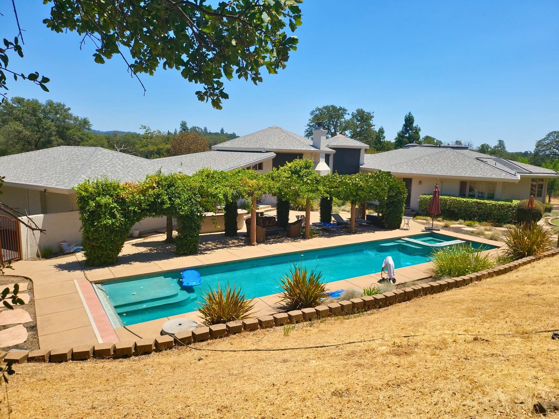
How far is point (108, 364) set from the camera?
566 cm

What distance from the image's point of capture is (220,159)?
2684 centimetres

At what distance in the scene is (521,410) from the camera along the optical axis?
3484 mm

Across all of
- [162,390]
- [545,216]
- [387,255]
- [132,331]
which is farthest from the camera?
[545,216]

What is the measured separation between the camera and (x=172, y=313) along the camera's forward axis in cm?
967

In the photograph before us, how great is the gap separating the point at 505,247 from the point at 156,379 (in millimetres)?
16249

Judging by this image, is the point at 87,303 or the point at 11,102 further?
the point at 11,102

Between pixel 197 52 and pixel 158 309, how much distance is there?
753 centimetres

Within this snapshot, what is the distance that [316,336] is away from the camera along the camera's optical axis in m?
6.71

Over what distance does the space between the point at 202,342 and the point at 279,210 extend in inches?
534

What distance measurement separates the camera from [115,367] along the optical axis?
5.49 meters

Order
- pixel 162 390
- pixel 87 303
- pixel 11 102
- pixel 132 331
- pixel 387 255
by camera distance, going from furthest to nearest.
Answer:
pixel 11 102 → pixel 387 255 → pixel 87 303 → pixel 132 331 → pixel 162 390

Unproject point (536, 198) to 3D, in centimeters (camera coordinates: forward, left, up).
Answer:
(2791, -2020, 84)

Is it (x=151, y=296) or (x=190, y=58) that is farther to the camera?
(x=151, y=296)

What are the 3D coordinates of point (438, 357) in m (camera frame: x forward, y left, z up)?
(4.99, -2.24, -2.08)

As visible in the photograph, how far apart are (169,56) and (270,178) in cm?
1390

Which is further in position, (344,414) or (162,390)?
(162,390)

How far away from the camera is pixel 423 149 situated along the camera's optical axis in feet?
113

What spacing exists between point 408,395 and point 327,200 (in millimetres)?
17832

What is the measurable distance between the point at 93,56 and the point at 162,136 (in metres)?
68.0

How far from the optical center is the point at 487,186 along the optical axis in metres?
25.1

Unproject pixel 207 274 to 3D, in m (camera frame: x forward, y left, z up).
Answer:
(12.80, 2.59, -2.36)

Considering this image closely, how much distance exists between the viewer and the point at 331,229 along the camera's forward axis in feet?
66.7
